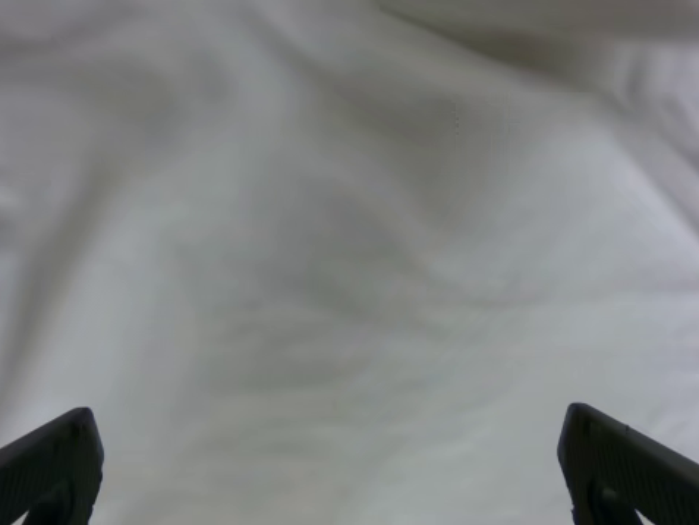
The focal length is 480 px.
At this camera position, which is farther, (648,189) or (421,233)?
(648,189)

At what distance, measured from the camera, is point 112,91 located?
16.2 cm

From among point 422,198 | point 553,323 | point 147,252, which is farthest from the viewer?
point 553,323

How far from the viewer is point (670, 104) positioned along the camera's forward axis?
216mm

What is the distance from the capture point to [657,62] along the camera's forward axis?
21.1cm

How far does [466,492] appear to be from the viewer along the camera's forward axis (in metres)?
0.215

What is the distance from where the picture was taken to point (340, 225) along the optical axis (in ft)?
0.615

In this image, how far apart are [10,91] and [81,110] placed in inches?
0.88

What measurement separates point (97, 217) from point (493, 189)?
154mm

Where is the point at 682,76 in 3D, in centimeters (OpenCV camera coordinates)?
(14.8, -8.3, 21.5)

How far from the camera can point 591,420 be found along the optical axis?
87mm

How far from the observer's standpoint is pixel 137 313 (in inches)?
6.83

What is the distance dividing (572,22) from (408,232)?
111 mm

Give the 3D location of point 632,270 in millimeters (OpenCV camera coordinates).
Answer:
(130, 4, 221)

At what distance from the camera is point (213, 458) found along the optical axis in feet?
0.613

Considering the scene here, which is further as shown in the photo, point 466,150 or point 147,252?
point 466,150

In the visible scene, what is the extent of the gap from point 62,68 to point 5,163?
3.8 centimetres

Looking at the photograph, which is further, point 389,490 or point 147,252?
point 389,490

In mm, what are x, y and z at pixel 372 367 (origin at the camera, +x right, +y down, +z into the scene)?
(10, 44, 198)

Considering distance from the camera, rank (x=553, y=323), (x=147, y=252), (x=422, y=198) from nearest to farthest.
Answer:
(x=147, y=252), (x=422, y=198), (x=553, y=323)

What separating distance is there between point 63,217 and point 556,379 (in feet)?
0.702

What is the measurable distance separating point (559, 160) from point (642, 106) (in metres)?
0.047

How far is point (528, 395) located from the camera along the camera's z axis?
0.217 meters
